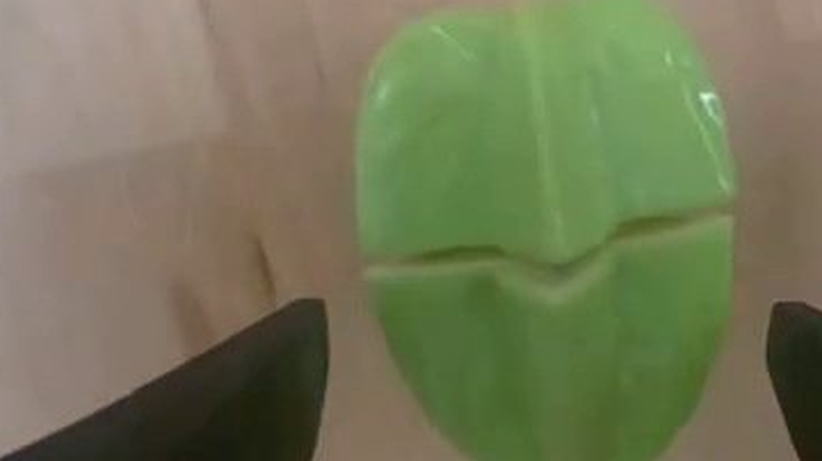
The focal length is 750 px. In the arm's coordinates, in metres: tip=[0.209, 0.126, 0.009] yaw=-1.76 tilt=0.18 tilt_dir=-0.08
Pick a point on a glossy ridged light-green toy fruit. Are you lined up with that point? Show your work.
Glossy ridged light-green toy fruit: at (549, 172)
Where the gripper would land: (566, 334)
Error right in the image ≈ -0.003 m
Error up in the image ≈ 0.025 m
Image right, in the arm's axes = (cos(yaw), sin(yaw)) = (cos(-1.76), sin(-1.76)) = (-0.188, -0.982)
Image up, in the arm's axes = (-sin(yaw), cos(yaw)) = (0.982, -0.188)
Move = error right × image right + error up × image up = -0.003 × (-0.188, -0.982) + 0.025 × (0.982, -0.188) = (0.025, -0.002) m
Goal = tip + move = (0.209, 0.126) + (0.025, -0.002) = (0.234, 0.124) m
Distance to move = √(0.025² + (-0.002)²) = 0.025 m
Lined up (within 0.02 m)? 0.025 ≥ 0.02, so no
